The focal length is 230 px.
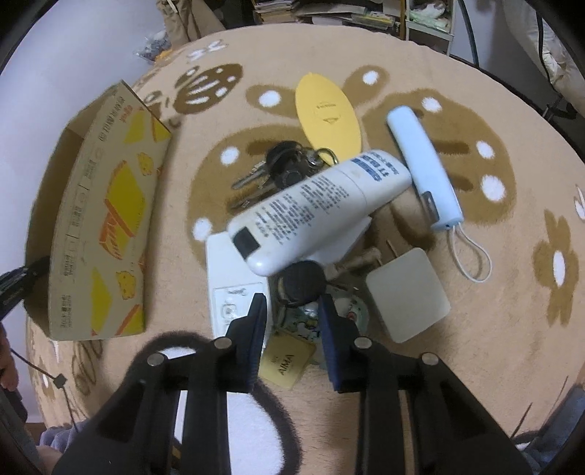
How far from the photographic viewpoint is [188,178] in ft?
0.687

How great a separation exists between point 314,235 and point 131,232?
179 mm

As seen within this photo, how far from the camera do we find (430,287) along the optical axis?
120mm

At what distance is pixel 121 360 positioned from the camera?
18.1 cm

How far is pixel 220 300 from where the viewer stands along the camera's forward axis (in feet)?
0.517

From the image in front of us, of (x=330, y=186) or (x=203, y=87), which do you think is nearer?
(x=330, y=186)

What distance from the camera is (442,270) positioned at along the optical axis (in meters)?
0.138

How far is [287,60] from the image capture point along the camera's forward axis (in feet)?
0.758

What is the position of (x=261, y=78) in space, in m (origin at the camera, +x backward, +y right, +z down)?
(-0.227, -0.037, -0.207)

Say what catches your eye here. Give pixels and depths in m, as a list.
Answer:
- black fob [302,282]: 0.116 m
- tube [318,210]: 0.123 m

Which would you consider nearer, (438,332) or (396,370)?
(396,370)

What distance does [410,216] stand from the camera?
0.156 m

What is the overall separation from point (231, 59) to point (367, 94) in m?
0.233

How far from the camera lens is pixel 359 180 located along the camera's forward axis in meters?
0.133

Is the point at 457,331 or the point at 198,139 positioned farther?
the point at 198,139

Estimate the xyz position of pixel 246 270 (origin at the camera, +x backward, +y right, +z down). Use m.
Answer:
(-0.160, -0.032, 0.020)

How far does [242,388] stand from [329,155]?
16.9 cm

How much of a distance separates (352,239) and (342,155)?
0.077 m
